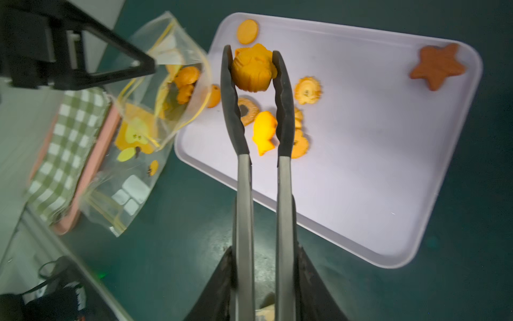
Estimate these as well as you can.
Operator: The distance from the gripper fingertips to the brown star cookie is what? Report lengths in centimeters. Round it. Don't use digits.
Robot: Twenty-nine centimetres
